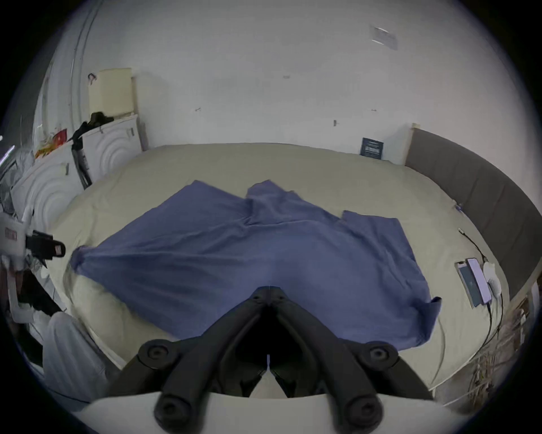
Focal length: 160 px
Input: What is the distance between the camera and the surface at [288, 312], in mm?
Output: 74 mm
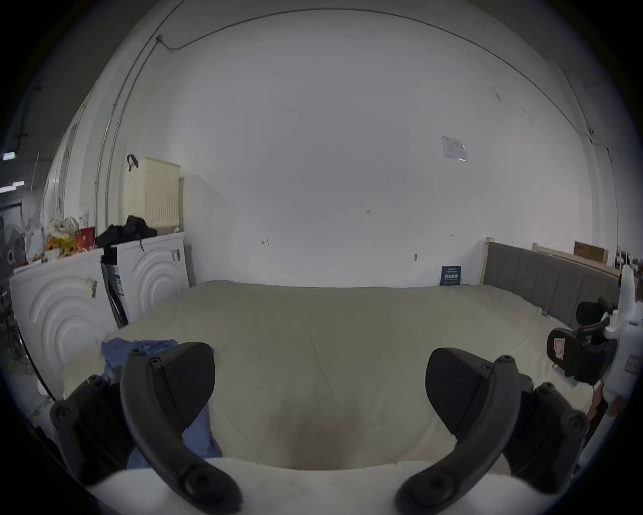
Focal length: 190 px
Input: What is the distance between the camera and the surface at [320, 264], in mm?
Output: 1187 mm
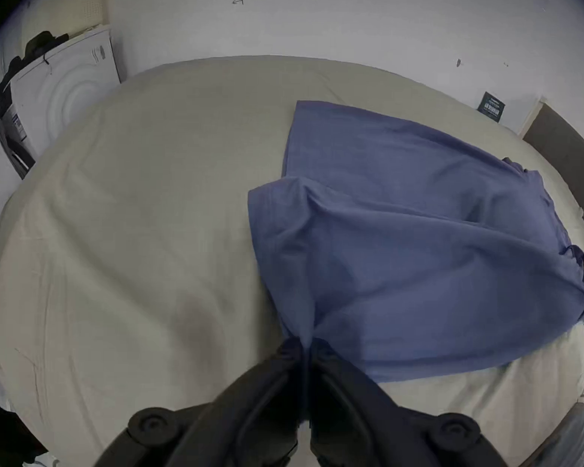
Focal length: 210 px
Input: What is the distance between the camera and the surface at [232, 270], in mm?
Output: 140 mm
